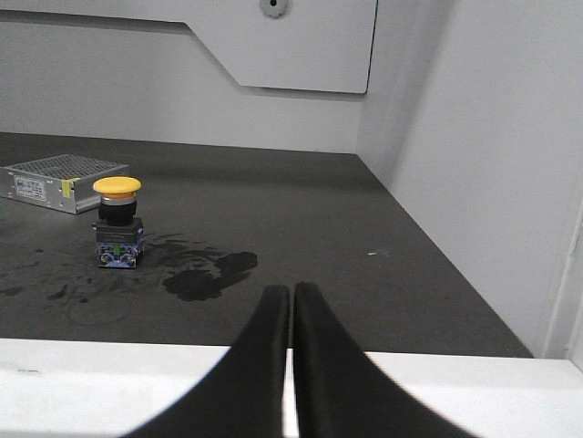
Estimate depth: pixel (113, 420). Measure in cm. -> It's about 21.7 cm away.
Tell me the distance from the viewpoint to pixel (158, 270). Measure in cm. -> Somewhere near 40.3 cm.
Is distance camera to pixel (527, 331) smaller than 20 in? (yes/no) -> yes
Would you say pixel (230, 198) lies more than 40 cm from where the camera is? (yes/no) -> yes
